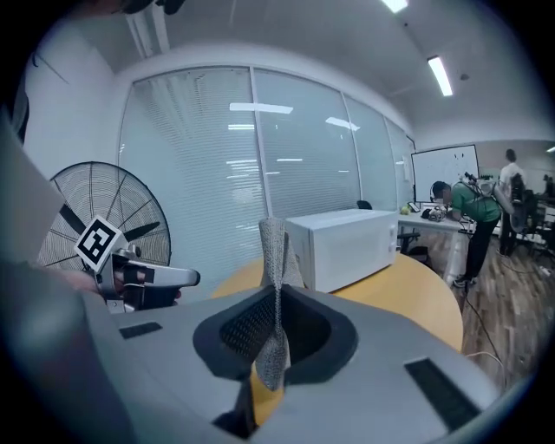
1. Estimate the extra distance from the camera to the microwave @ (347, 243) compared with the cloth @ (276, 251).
About 291 millimeters.
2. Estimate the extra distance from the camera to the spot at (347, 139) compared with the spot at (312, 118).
About 164 millimeters.
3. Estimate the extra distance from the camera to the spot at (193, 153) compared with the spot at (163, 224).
About 148 millimeters.
